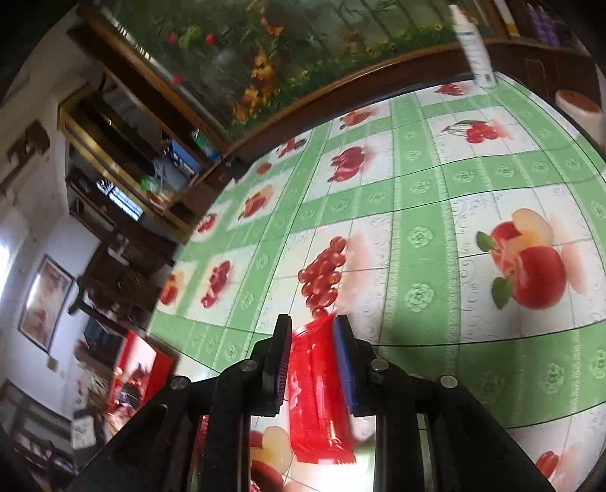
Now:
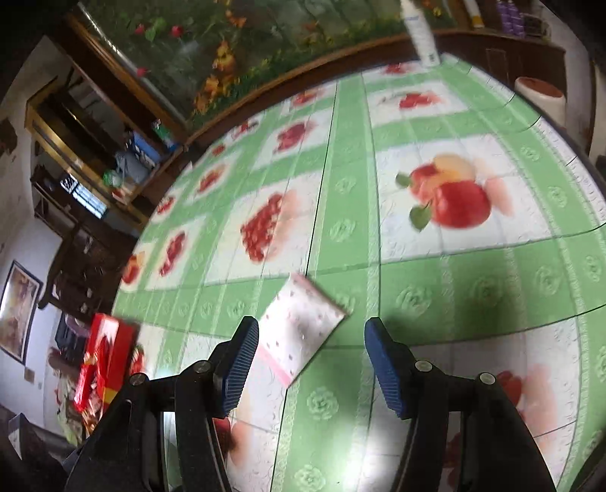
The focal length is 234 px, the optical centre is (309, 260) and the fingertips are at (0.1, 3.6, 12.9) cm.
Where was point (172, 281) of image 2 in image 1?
[217, 316]
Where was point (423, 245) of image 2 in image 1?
[503, 326]
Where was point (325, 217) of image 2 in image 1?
[398, 278]
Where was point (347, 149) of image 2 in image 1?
[416, 190]
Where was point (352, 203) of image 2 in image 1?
[429, 263]
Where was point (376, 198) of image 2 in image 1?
[455, 261]
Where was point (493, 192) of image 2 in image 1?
[568, 261]
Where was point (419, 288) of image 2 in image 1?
[495, 375]
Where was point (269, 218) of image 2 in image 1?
[333, 267]
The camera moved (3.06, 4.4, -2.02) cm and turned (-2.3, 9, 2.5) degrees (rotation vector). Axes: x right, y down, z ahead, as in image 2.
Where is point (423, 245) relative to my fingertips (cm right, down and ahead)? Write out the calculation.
Match in image 1: (503, 326)
Lens distortion: too large to triangulate
Depth ≈ 15.0 cm
Right of the camera ≈ 8.0 cm
Down from the camera ≈ -1.1 cm
Offset = (right, down, depth) − fingertips = (8.0, -1.1, 15.0) − (0.1, 3.6, 12.9) = (7.9, -4.7, 2.1) cm
Between the fingers? no
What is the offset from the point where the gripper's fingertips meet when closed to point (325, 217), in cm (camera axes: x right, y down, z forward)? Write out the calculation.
Match in image 1: (398, 278)
Lens distortion: small
With the camera's turn undone = (398, 278) rotated by (2.3, -9, -2.5) degrees = (358, 265)
Disparity in y = 265 − 217 = 48 px
Pixels from centre = 265 − 260 = 5 px
Depth = (focal length × move down − pixels from centre × move ahead) ÷ disparity = (234 × 4.4 − 5 × (-2.02)) ÷ 48 = (1029.6 − (-10.1)) ÷ 48 = 1039.7 ÷ 48 = 21.7 cm
Right of the camera = (x − centre x) × depth ÷ focal length = (325 − 309) × 21.7 ÷ 234 = 1.5 cm
Down from the camera = (y − centre y) × depth ÷ focal length = (217 − 260) × 21.7 ÷ 234 = -4.0 cm
Offset = (right, down, depth) − fingertips = (1.5, -4.0, 21.7) − (0.1, 3.6, 12.9) = (1.4, -7.6, 8.8) cm
Between the fingers? no
